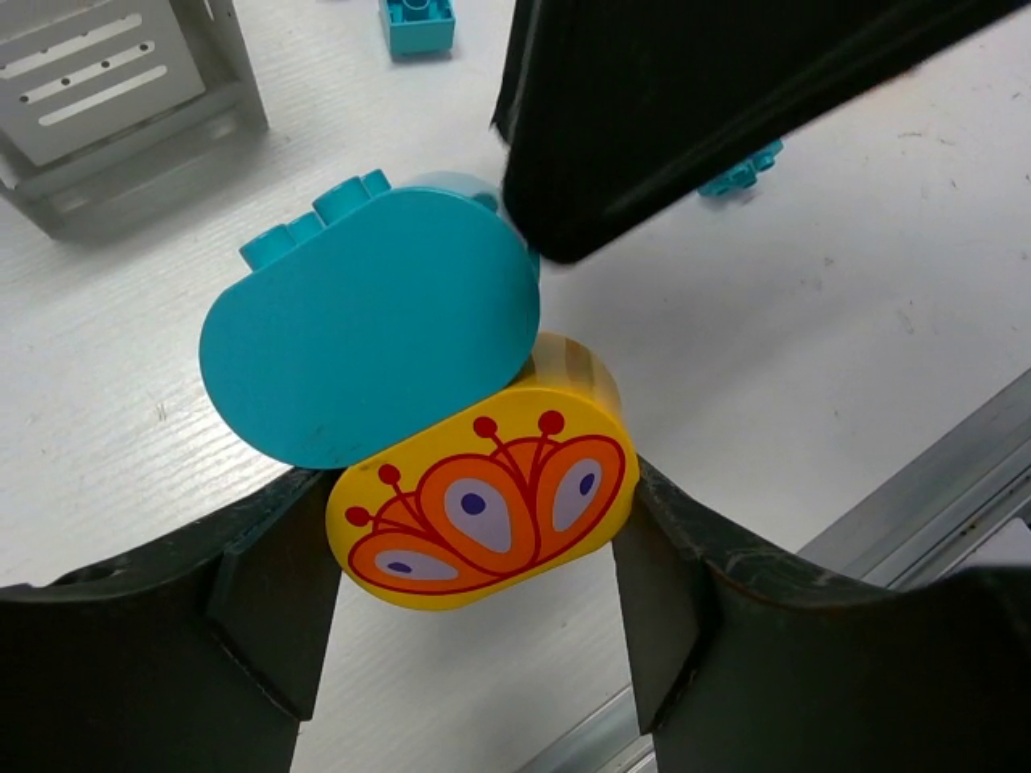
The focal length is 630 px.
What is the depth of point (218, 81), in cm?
27.3
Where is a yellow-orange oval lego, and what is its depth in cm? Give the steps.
Pixel: (513, 487)
Opposite edges: (362, 586), (619, 406)
Apparent size = √((619 - 362)² + (586 - 406)²) = 314 px
Actual size ≈ 6.5 cm
Distance = focal length × actual size / apparent size = 630 × 6.5 / 314 = 13.0 cm
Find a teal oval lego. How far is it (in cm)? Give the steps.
Pixel: (384, 313)
Opposite edges: (305, 216), (432, 423)
Apparent size = √((432 - 305)² + (423 - 216)²) = 243 px
Actual size ≈ 4.1 cm
Distance = focal length × actual size / apparent size = 630 × 4.1 / 243 = 10.6 cm
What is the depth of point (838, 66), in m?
0.066
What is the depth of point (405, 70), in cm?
31.5
